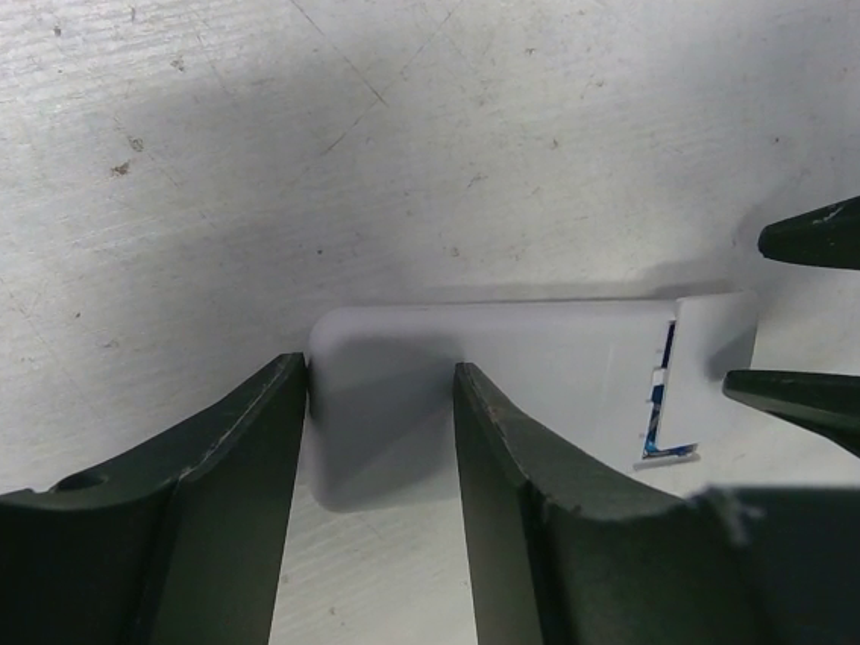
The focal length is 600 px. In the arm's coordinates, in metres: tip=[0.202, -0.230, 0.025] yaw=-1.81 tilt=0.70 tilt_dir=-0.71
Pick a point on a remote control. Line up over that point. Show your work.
Remote control: at (554, 375)
Where the gripper would land: (376, 372)
Error right in the picture ≈ 0.050 m
Error up in the picture ≈ -0.006 m
Picture right, in the arm's axes = (cos(yaw), sin(yaw)) = (cos(-1.81), sin(-1.81)) = (-0.237, -0.972)
Picture up, in the arm's axes = (-sin(yaw), cos(yaw)) = (0.972, -0.237)
Move = error right · picture right + error up · picture up = 0.050 · (-0.237, -0.972) + (-0.006) · (0.972, -0.237) = (-0.018, -0.047) m
New position = tip + move = (0.202, -0.230) + (-0.018, -0.047) = (0.184, -0.277) m
Distance to move = √((-0.018)² + (-0.047)²) = 0.050 m
Lined up to begin with (within 0.02 m)? 0.050 ≥ 0.02, so no
